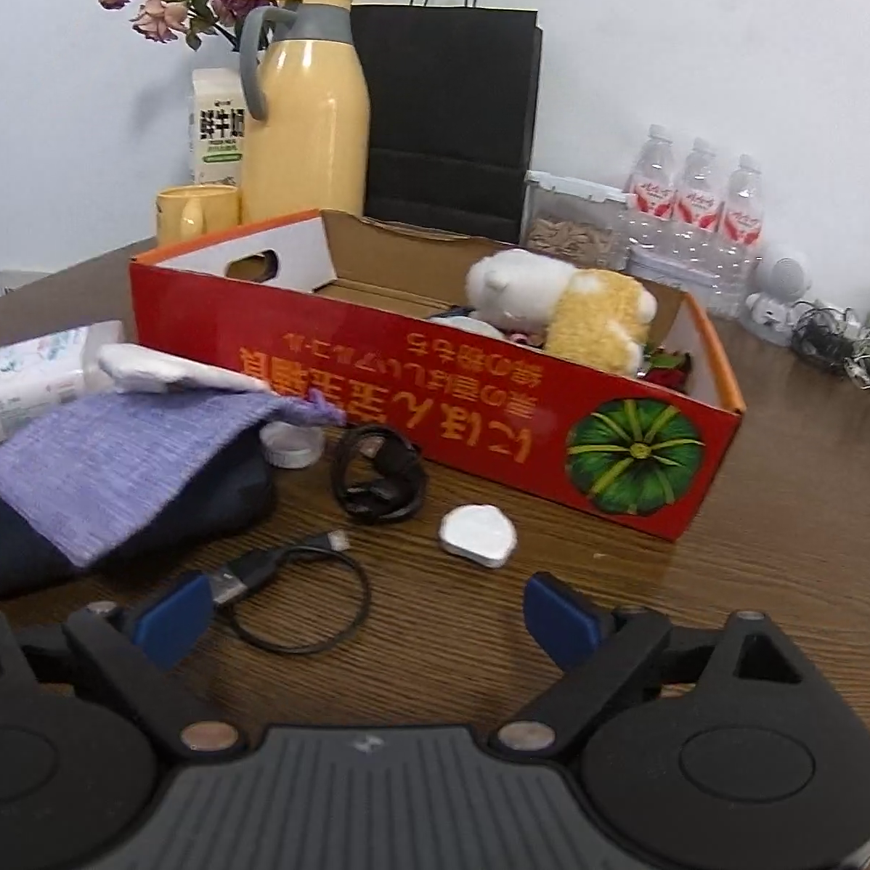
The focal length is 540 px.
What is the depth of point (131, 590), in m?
0.181
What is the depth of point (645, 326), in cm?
29.0
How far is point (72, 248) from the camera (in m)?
0.992
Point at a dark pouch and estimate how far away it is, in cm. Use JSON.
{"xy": [7, 551], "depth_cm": 15.5}
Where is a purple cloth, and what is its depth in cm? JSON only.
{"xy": [116, 464], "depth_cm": 17.2}
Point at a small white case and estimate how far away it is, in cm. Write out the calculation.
Location: (479, 529)
Opposite edges: (441, 518), (516, 547)
Span in pixels = sqrt((516 - 441)**2 + (547 - 518)**2) = 80 px
Real span ~ 3.2 cm
Distance from the camera = focal length * real span / span in pixels = 540 * 3.2 / 80 = 21.6 cm
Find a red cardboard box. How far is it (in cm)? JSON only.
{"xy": [428, 391], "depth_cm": 24.1}
